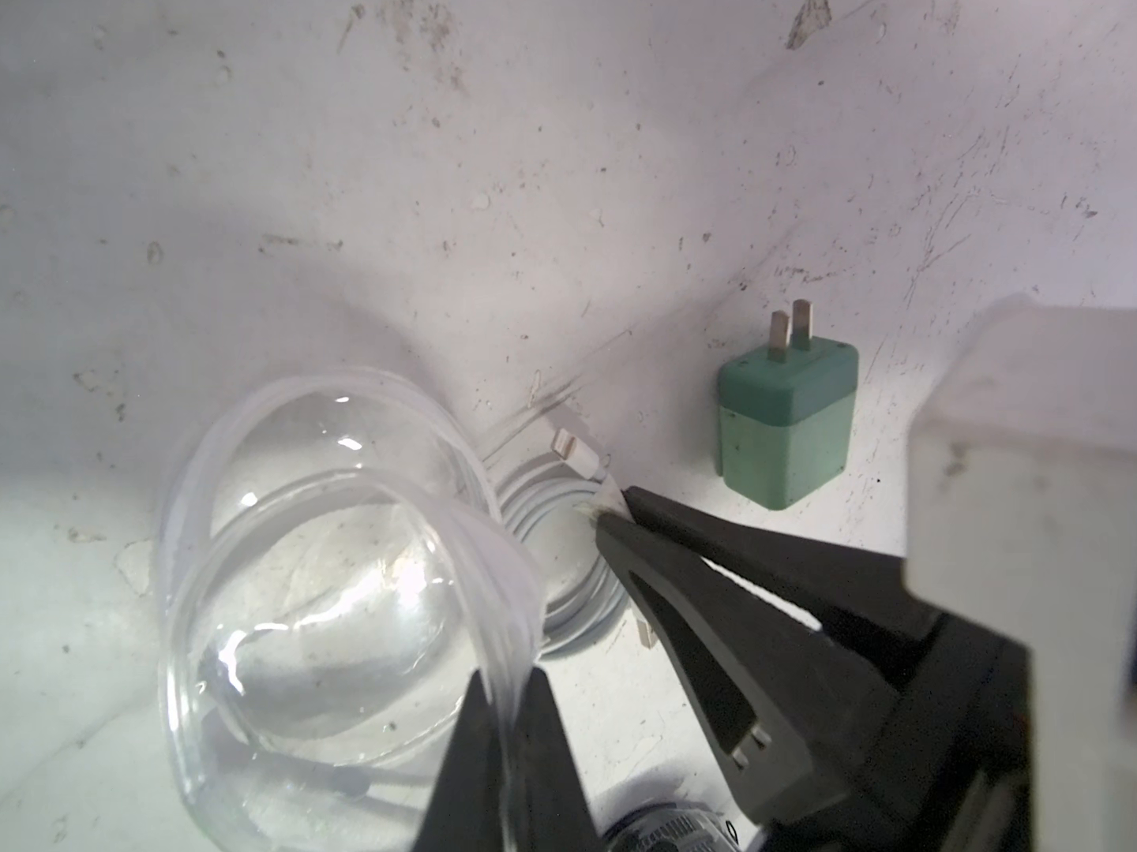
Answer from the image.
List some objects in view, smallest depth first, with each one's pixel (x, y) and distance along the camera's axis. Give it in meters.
green power adapter: [786, 405], 0.164 m
coiled white cable: [572, 619], 0.178 m

